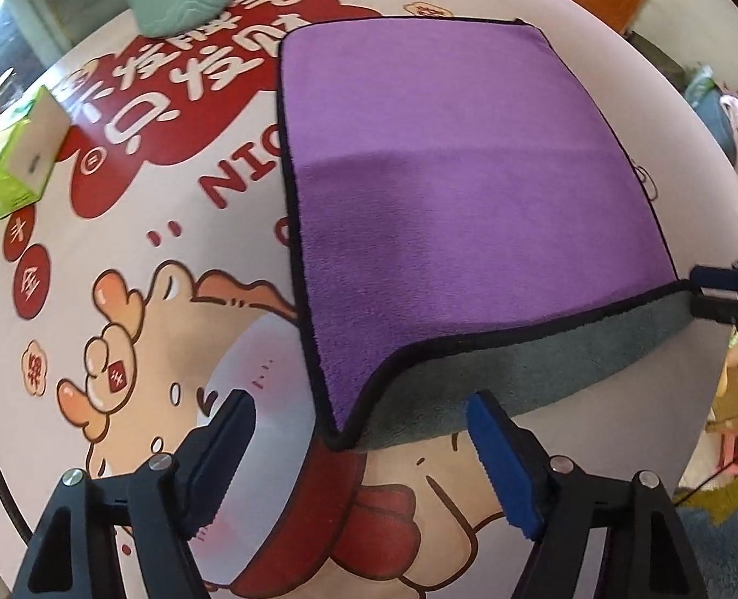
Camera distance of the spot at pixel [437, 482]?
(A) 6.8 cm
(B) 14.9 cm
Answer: B
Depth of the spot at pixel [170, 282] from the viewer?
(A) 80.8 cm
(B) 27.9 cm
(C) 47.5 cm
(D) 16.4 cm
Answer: D
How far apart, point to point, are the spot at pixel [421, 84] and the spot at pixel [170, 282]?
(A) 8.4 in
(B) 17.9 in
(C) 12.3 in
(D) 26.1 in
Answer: A
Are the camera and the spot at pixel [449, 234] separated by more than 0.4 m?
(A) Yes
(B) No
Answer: B
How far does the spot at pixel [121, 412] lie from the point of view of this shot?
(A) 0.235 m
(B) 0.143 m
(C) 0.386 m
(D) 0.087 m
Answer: B
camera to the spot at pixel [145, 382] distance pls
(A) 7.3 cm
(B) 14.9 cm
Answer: B
